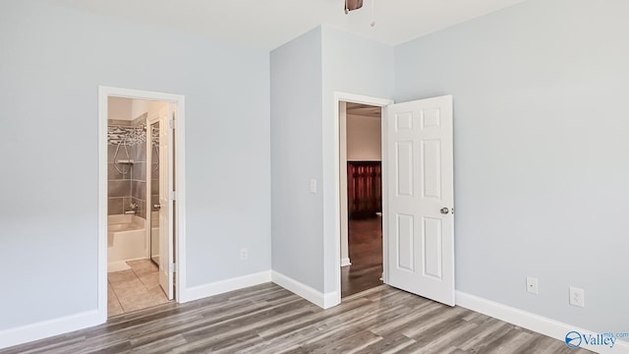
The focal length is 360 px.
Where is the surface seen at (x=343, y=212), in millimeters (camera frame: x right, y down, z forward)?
(370, 458, 4539)

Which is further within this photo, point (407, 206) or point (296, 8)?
point (407, 206)

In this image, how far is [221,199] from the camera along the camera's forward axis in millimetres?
3650

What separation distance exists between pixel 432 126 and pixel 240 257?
2.36 m

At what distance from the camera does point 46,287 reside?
108 inches

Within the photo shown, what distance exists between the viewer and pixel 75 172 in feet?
9.37

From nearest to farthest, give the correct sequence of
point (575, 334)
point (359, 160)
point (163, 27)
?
1. point (575, 334)
2. point (163, 27)
3. point (359, 160)

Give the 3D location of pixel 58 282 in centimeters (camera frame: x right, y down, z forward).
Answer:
(-201, 83, 279)

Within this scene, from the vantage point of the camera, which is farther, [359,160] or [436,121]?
[359,160]

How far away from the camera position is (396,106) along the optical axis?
362cm

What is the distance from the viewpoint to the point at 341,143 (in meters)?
4.39

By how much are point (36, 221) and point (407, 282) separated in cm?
328

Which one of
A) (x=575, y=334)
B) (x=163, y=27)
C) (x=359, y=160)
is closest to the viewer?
(x=575, y=334)

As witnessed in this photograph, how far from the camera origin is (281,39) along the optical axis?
3609 mm

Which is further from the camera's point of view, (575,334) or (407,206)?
(407,206)

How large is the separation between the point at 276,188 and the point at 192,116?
3.78 ft

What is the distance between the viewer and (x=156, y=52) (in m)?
3.26

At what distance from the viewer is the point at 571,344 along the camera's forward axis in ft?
8.34

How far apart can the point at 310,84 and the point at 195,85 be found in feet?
3.68

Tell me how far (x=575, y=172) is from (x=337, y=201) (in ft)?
6.18

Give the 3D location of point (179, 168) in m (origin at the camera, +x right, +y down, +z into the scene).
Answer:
(-1.29, -0.08, 3.39)

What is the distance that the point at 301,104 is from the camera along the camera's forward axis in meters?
3.53

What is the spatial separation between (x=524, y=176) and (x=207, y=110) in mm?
2894
